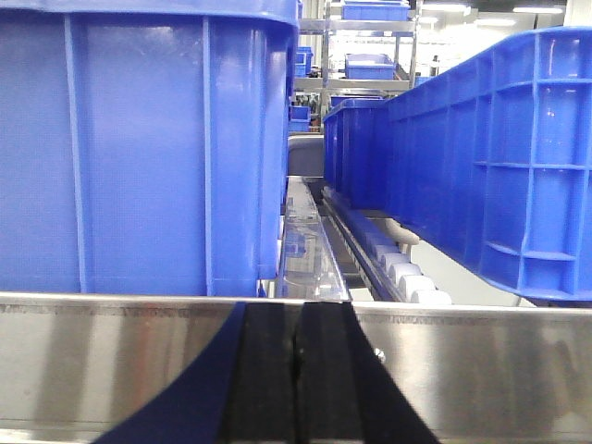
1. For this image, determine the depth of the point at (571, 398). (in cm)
Around 24.5 cm
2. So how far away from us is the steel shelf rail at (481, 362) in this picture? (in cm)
Around 23.7 cm
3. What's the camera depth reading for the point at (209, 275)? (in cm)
Around 25.6 cm
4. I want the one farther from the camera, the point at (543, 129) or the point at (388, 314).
The point at (543, 129)
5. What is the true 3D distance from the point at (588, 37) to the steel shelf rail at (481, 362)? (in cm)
Around 18.7 cm
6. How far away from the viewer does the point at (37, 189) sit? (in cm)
Around 24.8 cm
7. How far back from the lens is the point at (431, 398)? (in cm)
Around 23.4 cm
